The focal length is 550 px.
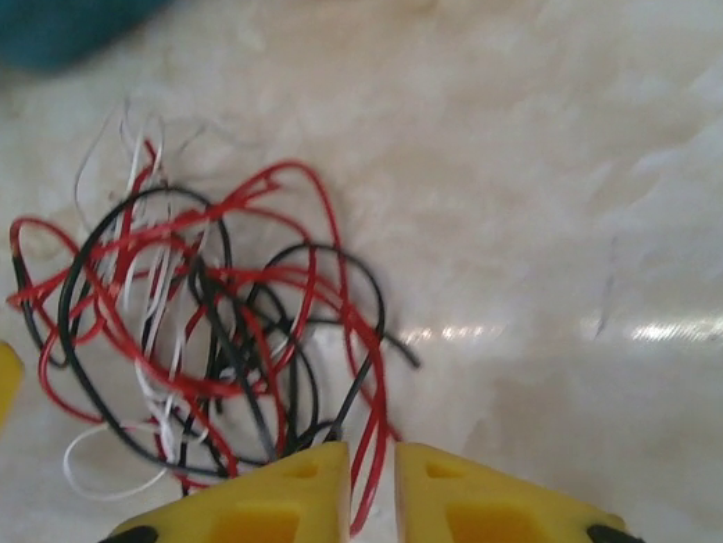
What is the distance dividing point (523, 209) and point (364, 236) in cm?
6.8

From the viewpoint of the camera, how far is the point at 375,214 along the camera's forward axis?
238 millimetres

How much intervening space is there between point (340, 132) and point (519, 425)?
146 mm

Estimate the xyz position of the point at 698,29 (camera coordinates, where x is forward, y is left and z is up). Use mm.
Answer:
(205, -130, 93)

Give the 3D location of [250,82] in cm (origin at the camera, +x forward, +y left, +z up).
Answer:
(26.2, 5.4, 9.1)

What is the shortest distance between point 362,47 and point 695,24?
13.5 cm

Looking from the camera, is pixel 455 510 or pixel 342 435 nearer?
pixel 455 510

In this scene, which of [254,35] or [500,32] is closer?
[500,32]

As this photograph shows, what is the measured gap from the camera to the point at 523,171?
0.220 m

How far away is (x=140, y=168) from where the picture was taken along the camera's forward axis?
0.905 feet

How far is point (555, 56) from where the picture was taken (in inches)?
8.67

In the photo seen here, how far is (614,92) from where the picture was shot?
0.697 feet

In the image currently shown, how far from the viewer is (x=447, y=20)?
0.235 m

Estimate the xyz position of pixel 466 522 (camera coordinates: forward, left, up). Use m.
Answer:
(0.072, -0.014, -0.033)

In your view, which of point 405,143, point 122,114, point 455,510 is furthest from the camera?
point 122,114

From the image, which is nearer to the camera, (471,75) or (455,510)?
(455,510)

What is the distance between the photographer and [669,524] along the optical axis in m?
0.195

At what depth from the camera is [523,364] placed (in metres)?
0.214

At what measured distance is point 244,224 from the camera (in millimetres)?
257

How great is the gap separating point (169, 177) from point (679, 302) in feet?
0.762

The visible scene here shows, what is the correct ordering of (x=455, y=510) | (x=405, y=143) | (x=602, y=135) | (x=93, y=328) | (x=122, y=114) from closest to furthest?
(x=455, y=510) → (x=602, y=135) → (x=405, y=143) → (x=93, y=328) → (x=122, y=114)

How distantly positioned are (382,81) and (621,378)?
15.8cm

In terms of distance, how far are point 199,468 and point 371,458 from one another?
0.076 m
